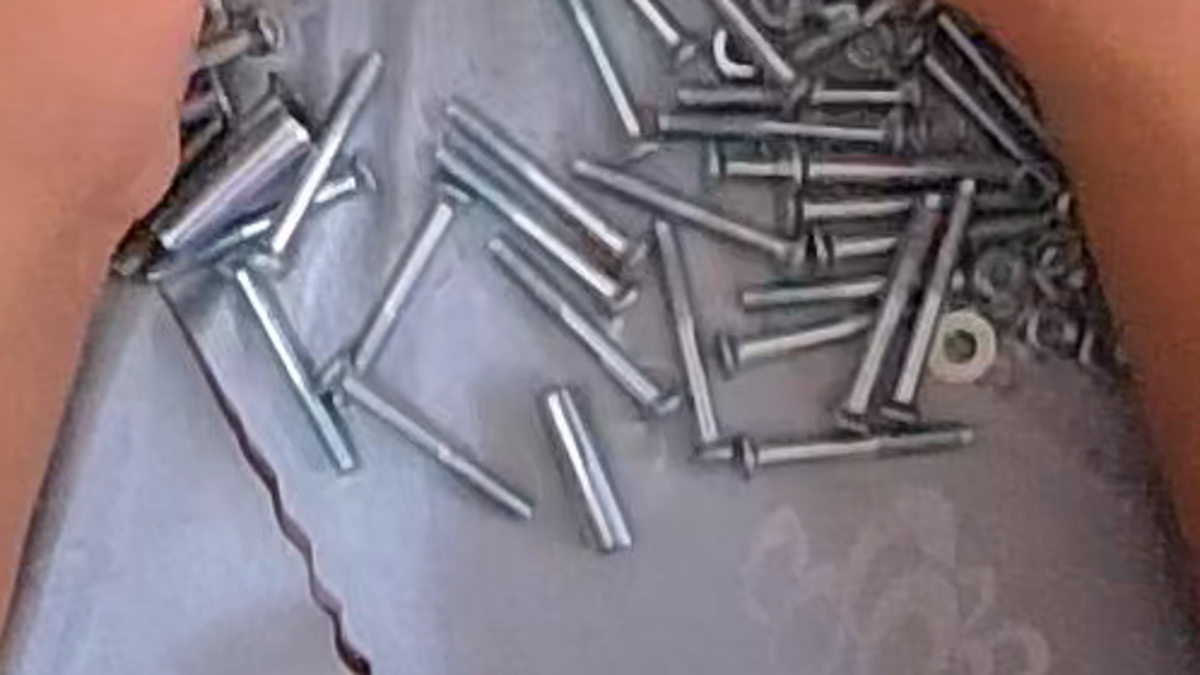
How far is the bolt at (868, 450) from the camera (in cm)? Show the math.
Edges: (734, 456), (973, 439)
Actual span ≈ 5.5 cm
Span in the image = sqrt((973 - 734)^2 + (456 - 439)^2) = 240 px
Focal length ≈ 1550 px
Depth = focal length * actual span / span in the image = 1550 * 5.5 / 240 = 35.5 cm
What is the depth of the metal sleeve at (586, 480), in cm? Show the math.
Edges: (553, 387), (616, 553)
Actual span ≈ 4.1 cm
Span in the image = sqrt((616 - 553)^2 + (553 - 387)^2) = 178 px
Depth = focal length * actual span / span in the image = 1550 * 4.1 / 178 = 35.7 cm
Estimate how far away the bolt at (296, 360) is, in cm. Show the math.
Edges: (242, 263), (352, 472)
Actual span ≈ 5.3 cm
Span in the image = sqrt((352 - 242)^2 + (472 - 263)^2) = 236 px
Depth = focal length * actual span / span in the image = 1550 * 5.3 / 236 = 34.8 cm
